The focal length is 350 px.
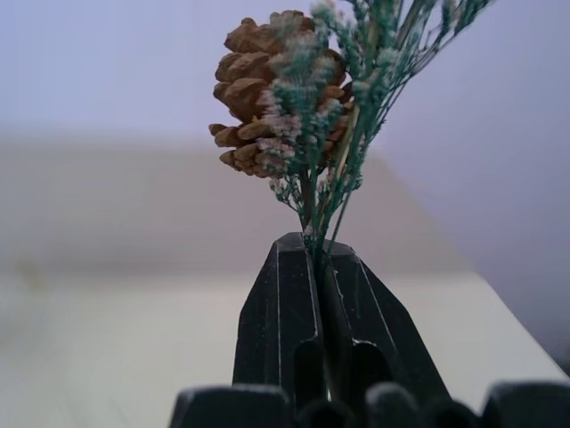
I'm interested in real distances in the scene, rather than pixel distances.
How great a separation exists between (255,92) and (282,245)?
3.8cm

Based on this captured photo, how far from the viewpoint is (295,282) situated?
2.80 inches

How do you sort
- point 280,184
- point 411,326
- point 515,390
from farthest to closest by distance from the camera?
point 280,184 → point 411,326 → point 515,390

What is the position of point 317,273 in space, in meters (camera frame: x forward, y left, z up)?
(0.078, -0.008, -0.013)

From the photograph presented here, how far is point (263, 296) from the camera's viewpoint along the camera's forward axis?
0.232 ft

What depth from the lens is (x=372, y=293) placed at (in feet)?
0.23

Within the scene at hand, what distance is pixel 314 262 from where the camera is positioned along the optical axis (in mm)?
82

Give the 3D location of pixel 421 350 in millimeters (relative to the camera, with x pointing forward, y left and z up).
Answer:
(62, -25, -24)

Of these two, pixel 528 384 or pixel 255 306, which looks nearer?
pixel 528 384

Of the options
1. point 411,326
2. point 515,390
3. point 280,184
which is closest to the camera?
point 515,390

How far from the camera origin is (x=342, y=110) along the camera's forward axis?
0.08 m

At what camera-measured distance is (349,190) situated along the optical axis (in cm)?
8.2

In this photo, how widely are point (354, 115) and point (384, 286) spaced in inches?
1.48

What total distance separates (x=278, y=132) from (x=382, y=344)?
0.166 feet

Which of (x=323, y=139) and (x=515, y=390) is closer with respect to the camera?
(x=515, y=390)

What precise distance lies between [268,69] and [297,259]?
45 millimetres

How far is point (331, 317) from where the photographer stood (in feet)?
0.22

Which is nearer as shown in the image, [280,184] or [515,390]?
[515,390]

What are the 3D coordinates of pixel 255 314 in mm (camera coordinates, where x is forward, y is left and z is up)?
(67, 5, -19)

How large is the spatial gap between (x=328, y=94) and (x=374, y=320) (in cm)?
4.9

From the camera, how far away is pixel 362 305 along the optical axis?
0.220 feet

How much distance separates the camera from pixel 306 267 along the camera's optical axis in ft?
0.25
